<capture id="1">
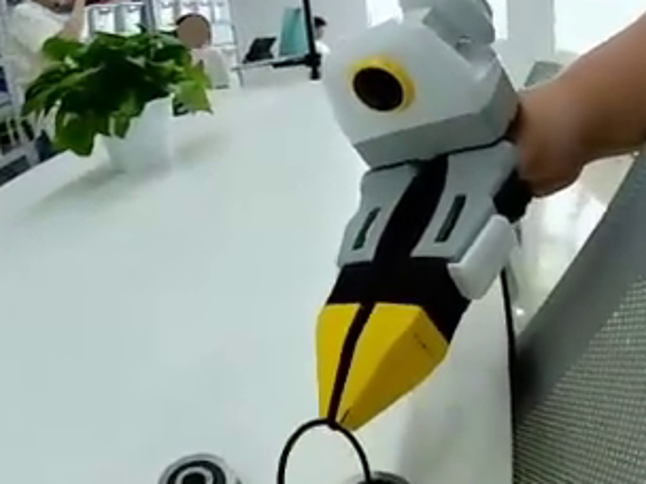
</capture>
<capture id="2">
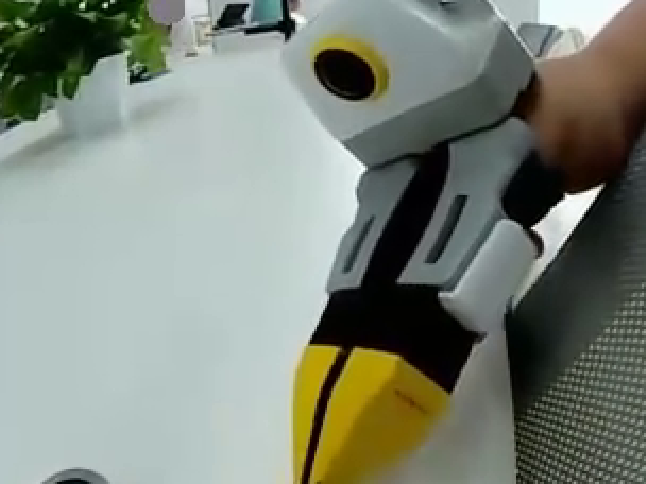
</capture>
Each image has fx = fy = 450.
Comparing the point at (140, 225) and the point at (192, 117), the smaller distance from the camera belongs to the point at (140, 225).
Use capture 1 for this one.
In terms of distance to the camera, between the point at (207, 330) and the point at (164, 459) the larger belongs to the point at (207, 330).
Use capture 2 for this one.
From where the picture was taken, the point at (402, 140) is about 16 centimeters away.
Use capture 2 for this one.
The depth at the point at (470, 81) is 13 centimeters.
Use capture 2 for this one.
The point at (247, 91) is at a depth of 80 centimeters.
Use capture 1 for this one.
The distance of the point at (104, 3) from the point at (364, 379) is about 377 centimeters.
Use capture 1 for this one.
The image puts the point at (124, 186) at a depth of 73 centimeters.
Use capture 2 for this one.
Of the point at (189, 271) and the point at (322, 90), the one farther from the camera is the point at (189, 271).
